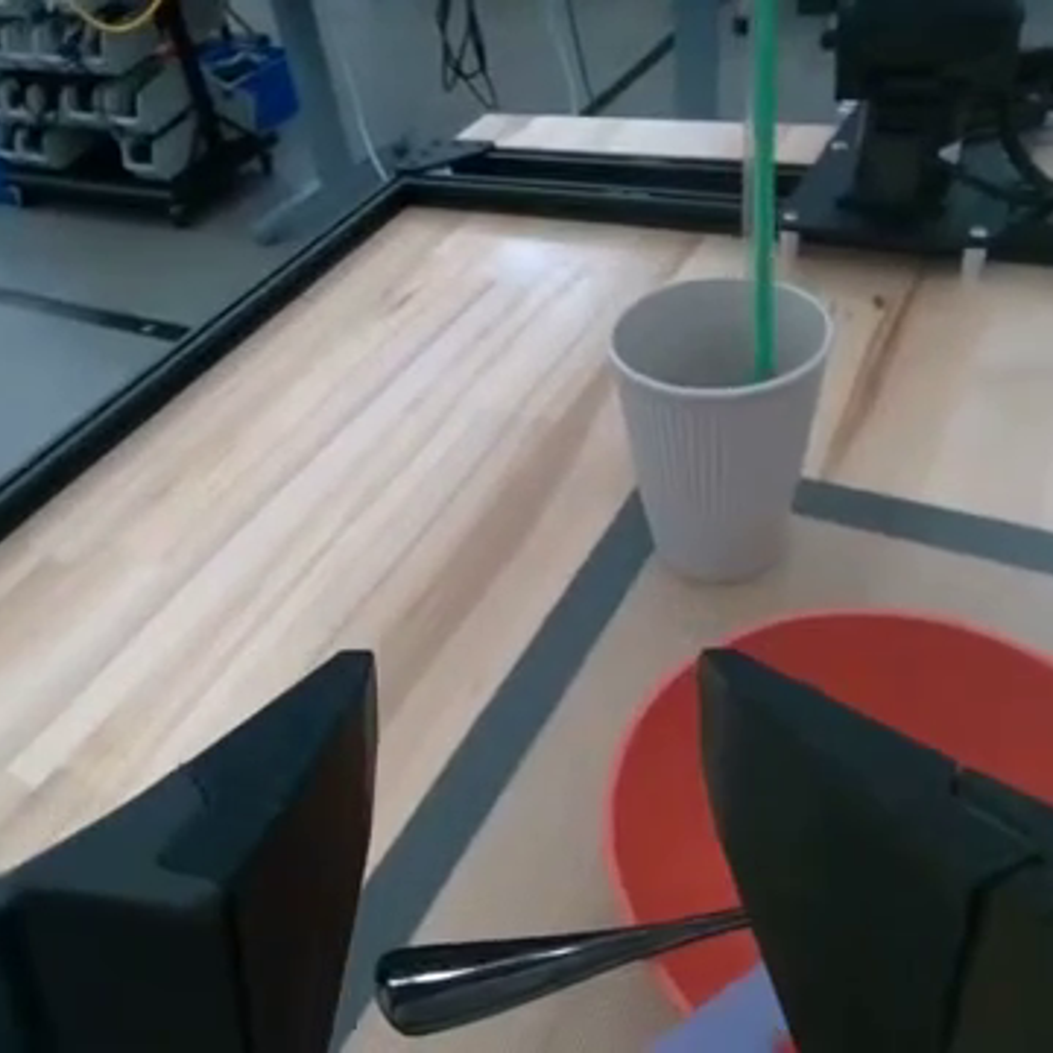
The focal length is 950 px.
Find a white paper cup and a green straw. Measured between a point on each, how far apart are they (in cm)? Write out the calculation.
White paper cup: at (721, 425), depth ≈ 34.4 cm
Green straw: at (764, 302), depth ≈ 35.2 cm
Gap across the image ≈ 5.0 cm
Depth gap = 35.2 - 34.4 = 0.8 cm
Distance = √(gap across the image² + depth gap²) = √(5.0² + 0.8²) = 5.1 cm
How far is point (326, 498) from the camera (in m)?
0.503
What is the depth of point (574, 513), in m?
0.461
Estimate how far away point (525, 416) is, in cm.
52.5
